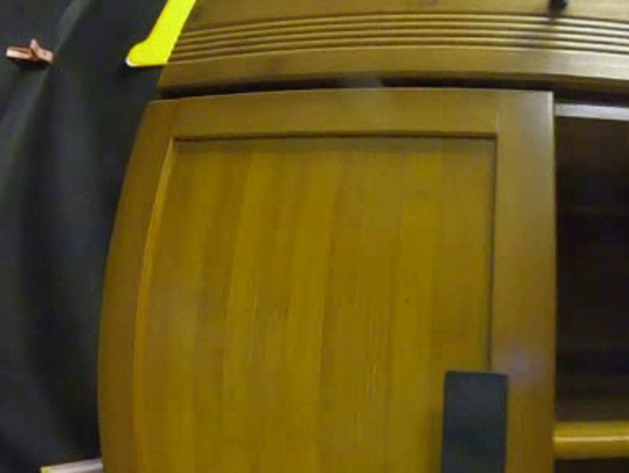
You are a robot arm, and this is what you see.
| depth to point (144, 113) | 36.5 centimetres |
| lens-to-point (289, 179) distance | 31.5 centimetres |
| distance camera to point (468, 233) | 27.3 centimetres |
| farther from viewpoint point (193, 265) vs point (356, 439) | point (193, 265) |
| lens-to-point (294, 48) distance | 34.1 centimetres |
